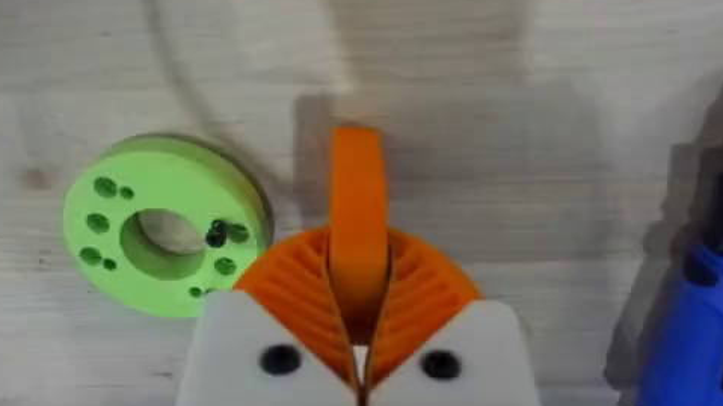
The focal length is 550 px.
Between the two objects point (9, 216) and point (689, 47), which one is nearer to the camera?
point (689, 47)

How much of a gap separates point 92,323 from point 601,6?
28.1 cm

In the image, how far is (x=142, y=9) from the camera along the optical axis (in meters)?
0.211

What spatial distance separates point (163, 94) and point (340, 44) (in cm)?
7.6

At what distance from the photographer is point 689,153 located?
24.0 centimetres

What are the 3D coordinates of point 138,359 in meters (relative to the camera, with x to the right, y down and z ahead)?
(-0.124, 0.087, 0.302)

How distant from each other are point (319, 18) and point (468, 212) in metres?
0.108

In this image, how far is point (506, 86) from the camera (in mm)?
226

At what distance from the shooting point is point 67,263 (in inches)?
10.59

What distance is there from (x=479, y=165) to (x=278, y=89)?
92 millimetres

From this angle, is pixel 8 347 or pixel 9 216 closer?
pixel 9 216

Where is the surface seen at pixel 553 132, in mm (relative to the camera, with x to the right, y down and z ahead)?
(81, -30, 236)

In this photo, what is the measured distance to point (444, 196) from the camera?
0.251 m

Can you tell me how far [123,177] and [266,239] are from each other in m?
0.066

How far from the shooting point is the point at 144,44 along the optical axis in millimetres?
217

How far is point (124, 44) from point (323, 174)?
0.314 ft

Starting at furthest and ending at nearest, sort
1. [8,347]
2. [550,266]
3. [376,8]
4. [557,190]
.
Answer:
[8,347] > [550,266] > [557,190] > [376,8]

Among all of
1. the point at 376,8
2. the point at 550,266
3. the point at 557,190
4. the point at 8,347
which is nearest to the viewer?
the point at 376,8

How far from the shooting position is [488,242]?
263 millimetres

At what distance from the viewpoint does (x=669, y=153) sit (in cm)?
24.0

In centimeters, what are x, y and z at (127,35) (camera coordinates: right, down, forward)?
(-9.2, -6.6, 21.6)

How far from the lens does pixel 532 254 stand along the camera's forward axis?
266 mm
